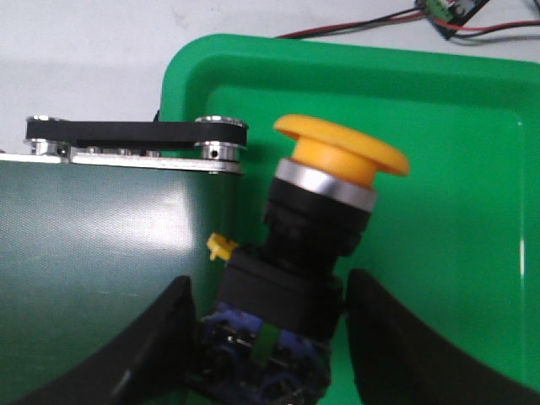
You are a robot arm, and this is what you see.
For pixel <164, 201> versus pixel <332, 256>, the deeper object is pixel <164, 201>.
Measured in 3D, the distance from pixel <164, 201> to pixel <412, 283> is 17.5 centimetres.
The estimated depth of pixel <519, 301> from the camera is 28.4 centimetres.
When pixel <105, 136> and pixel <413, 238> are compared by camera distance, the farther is pixel <413, 238>.
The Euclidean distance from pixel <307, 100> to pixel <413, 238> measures 11.7 centimetres.
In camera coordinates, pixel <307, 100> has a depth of 28.2 centimetres.
